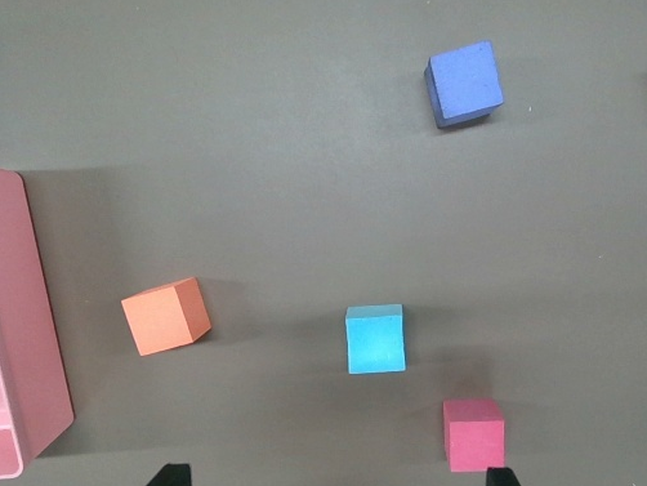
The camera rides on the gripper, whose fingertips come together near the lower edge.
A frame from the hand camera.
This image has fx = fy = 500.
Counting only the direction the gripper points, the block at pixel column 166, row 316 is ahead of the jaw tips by 0.351 meters.
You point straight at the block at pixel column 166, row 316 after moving 0.203 meters left and 0.003 meters up.
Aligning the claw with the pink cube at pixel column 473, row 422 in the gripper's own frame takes 0.116 meters right and 0.109 meters down.
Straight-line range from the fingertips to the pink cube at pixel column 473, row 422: 0.387 meters.
